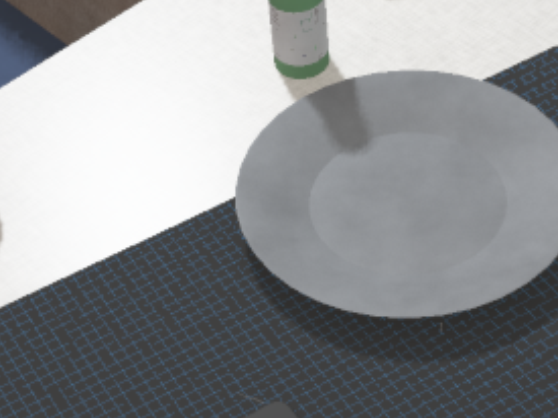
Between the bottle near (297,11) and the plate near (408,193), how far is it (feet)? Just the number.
0.6
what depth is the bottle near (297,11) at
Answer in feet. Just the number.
4.3
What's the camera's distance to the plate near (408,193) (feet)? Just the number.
4.1
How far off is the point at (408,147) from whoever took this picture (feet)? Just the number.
4.2
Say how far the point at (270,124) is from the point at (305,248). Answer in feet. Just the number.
0.4
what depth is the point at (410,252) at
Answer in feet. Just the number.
3.9
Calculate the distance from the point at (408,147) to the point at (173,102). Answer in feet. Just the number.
0.7
